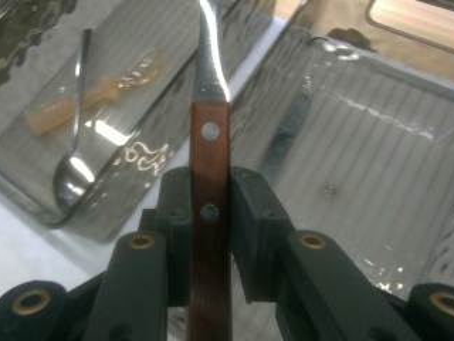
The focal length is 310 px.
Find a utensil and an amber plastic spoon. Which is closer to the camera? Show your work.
Utensil: pixel (209, 152), depth ≈ 8.9 cm
Amber plastic spoon: pixel (95, 97), depth ≈ 26.8 cm
Compare the depths: 8.9 < 26.8
Closer to the camera: utensil
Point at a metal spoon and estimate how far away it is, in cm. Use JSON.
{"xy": [74, 161], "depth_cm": 25.8}
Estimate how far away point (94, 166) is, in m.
0.254
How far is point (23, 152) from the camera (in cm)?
26.9
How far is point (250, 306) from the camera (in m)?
0.205
